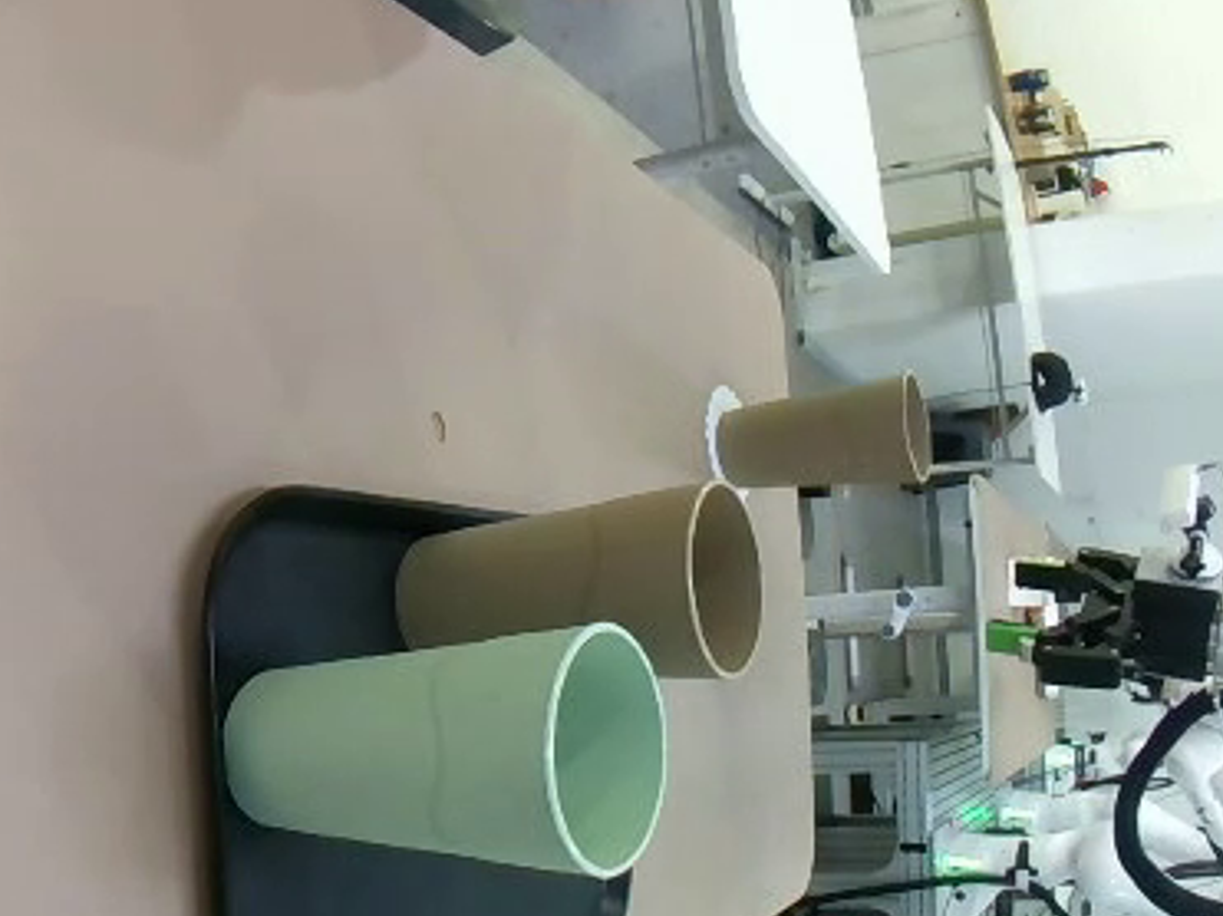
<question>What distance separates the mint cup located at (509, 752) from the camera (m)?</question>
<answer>0.378 m.</answer>
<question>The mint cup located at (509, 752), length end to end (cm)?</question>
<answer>17.1 cm.</answer>
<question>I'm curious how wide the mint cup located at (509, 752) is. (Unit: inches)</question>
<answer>2.8 in.</answer>
